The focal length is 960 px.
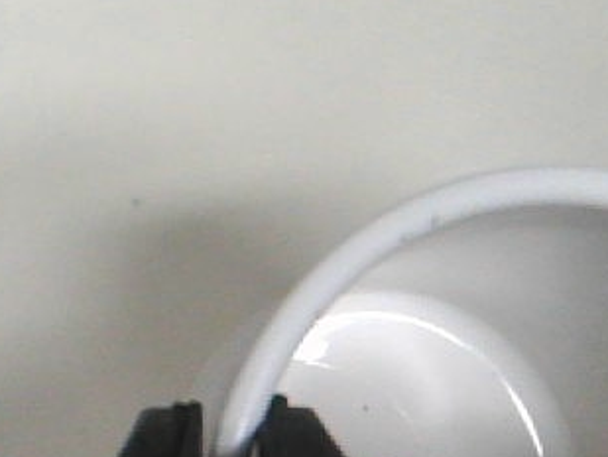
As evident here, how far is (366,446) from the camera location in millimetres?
180

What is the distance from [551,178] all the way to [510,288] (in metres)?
0.04

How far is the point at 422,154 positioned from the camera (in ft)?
0.91

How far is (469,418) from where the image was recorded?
0.18m

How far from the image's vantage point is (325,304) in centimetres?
11.9

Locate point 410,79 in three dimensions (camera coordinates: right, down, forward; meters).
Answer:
(0.031, -0.043, 0.285)

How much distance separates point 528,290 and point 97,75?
134mm

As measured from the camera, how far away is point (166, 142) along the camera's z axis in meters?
0.25

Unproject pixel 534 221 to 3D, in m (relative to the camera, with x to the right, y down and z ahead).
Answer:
(0.033, -0.001, 0.142)

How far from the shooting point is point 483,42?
11.75 inches

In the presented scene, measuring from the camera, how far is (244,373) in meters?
0.12

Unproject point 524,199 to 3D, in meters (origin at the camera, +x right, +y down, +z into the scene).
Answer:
(0.029, -0.004, 0.129)

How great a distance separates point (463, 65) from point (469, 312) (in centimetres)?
13.2

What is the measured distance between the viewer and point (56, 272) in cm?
23.0

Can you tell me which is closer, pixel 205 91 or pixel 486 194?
pixel 486 194

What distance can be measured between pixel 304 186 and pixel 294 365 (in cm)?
9.1

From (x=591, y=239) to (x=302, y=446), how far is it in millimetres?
62

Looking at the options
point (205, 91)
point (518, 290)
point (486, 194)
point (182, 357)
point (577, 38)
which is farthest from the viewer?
point (577, 38)

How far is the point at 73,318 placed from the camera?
22.8cm

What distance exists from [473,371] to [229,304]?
7.8 centimetres

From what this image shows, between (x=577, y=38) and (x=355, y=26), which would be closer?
(x=355, y=26)

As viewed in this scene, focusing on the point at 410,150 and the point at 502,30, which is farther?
the point at 502,30

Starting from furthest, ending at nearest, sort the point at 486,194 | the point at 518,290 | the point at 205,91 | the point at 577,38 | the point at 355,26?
1. the point at 577,38
2. the point at 355,26
3. the point at 205,91
4. the point at 518,290
5. the point at 486,194
